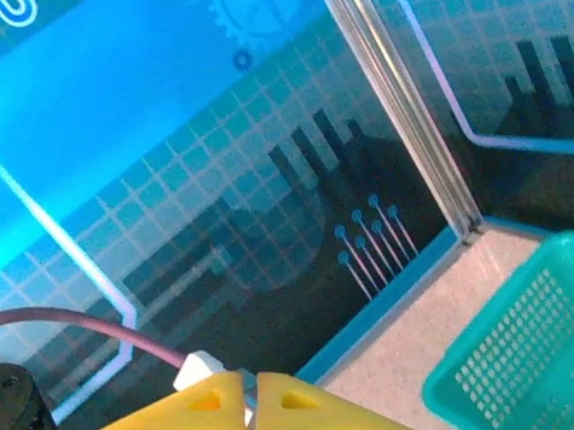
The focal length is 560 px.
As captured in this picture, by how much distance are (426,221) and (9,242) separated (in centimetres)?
63.1

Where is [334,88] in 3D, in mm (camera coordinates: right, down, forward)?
(67, -183, 808)

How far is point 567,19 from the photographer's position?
570 mm

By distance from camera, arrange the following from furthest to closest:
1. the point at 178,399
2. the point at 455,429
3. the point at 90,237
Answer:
the point at 90,237, the point at 455,429, the point at 178,399

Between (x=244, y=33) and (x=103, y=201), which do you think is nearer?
(x=103, y=201)

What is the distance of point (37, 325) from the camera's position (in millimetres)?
675

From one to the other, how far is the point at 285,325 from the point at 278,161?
24.7 centimetres

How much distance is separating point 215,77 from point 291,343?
41.0 centimetres

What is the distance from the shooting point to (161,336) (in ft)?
2.47

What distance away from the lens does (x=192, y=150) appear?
728mm

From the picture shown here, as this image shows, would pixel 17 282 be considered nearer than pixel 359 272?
Yes

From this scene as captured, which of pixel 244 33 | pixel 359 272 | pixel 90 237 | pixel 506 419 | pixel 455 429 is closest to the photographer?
pixel 506 419

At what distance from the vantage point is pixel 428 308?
0.82m

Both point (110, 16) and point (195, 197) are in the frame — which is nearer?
point (110, 16)

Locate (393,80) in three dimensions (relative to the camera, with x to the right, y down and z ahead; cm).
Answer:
(15.6, -19.9, 82.9)

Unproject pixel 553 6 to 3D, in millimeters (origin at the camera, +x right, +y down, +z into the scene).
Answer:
(267, -210, 571)

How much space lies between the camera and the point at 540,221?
83.2cm

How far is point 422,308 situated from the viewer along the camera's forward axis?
0.82 metres

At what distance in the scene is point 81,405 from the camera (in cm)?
71.9

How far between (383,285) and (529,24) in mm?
455

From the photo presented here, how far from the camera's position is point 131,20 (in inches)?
26.07

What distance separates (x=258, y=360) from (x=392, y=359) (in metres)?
0.20

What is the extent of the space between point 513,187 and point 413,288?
21.2 centimetres
